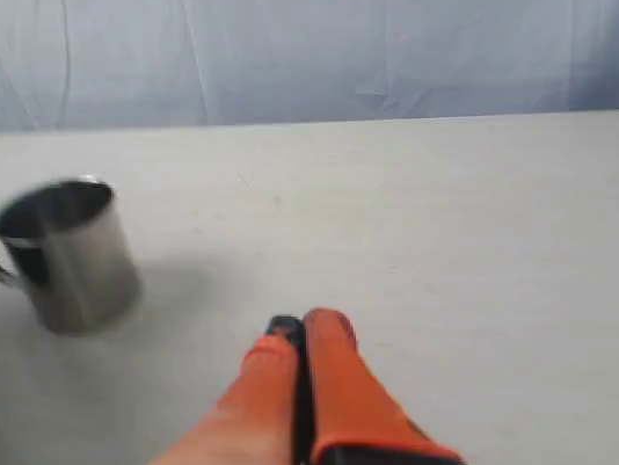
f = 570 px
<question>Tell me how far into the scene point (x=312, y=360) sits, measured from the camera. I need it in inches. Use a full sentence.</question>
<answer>Point (x=312, y=360) is at a depth of 3.8 inches.</answer>
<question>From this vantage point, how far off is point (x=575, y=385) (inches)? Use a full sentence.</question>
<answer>Relative to the camera, point (x=575, y=385) sits at a depth of 13.6 inches.</answer>
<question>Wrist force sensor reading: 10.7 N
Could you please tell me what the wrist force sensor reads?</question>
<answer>The wrist force sensor reads 10.7 N.</answer>
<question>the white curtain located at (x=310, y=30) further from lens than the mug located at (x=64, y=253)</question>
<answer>Yes.</answer>
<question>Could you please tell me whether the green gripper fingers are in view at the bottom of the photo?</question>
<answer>There are gripper fingers at the bottom, but they are orange rather than green.</answer>
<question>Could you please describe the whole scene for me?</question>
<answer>A shiny metal mug stands on the left side of a pale, mostly empty tabletop. Orange gripper fingers reach in from the bottom of the view, and a pale bluish-grey cloth hangs behind the table.</answer>
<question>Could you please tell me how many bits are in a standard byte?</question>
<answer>A standard byte contains eight bits.</answer>
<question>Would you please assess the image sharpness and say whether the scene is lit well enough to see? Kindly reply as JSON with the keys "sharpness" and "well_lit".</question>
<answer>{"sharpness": "blurry", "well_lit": true}</answer>
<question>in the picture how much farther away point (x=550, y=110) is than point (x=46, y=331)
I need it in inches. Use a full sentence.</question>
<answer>Point (x=550, y=110) is farther from the camera than point (x=46, y=331) by 12.8 inches.</answer>
